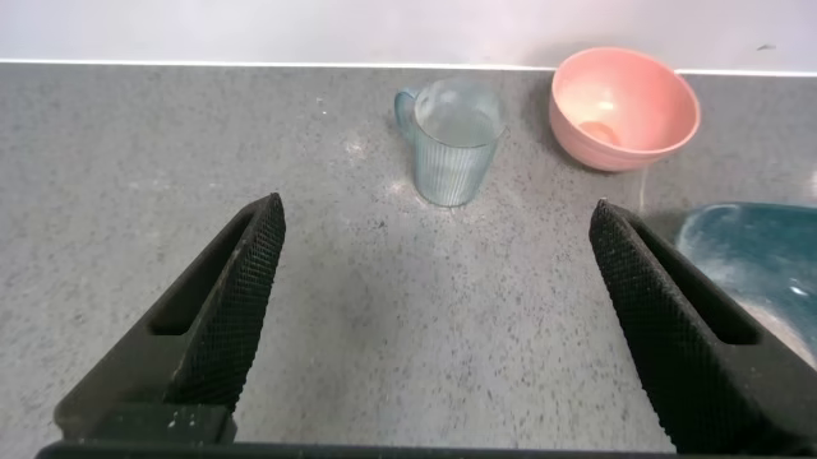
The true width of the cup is 79 mm.
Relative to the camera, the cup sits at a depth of 376 mm.
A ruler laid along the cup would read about 116 mm.
